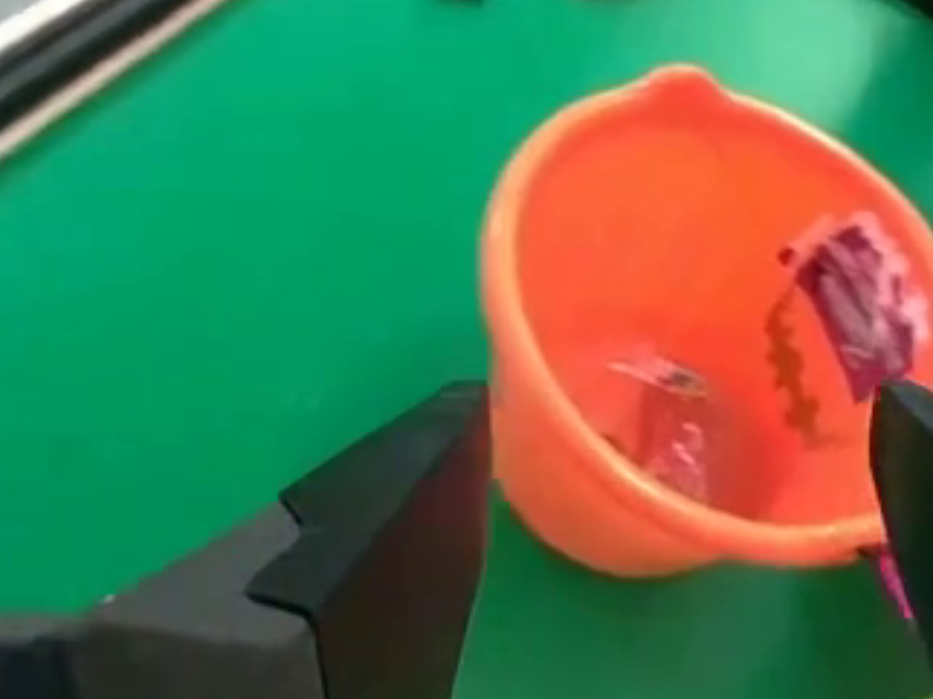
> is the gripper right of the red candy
No.
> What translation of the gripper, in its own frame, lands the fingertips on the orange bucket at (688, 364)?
Right by 0.023 metres; down by 0.122 metres; forward by 0.271 metres.
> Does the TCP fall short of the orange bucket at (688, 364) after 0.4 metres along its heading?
No.
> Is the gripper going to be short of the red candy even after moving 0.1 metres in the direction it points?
Yes.
